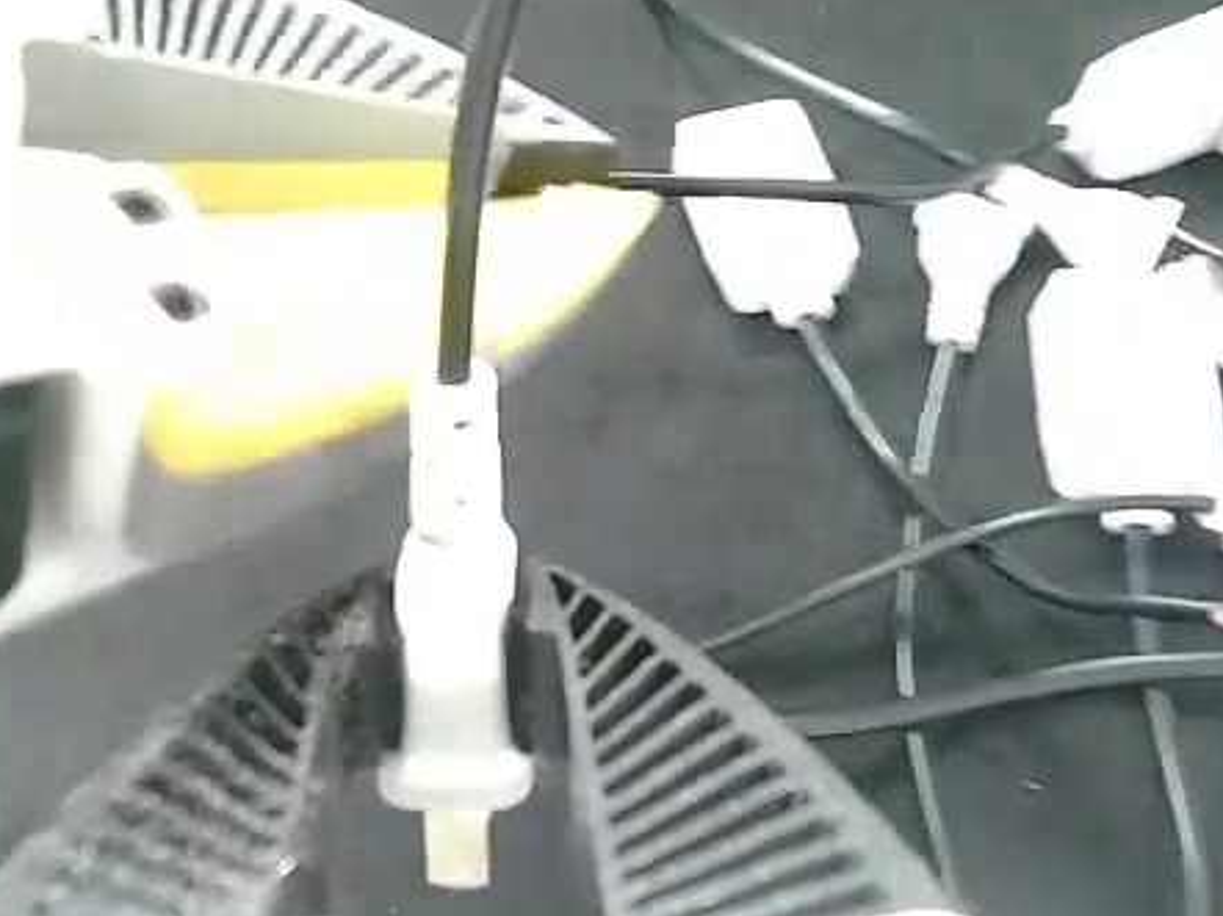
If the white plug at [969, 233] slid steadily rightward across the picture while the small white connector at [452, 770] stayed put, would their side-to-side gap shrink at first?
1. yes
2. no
2. no

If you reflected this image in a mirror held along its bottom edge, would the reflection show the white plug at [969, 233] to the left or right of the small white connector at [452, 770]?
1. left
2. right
2. right

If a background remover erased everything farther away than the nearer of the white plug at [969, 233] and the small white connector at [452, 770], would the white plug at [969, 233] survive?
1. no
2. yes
1. no

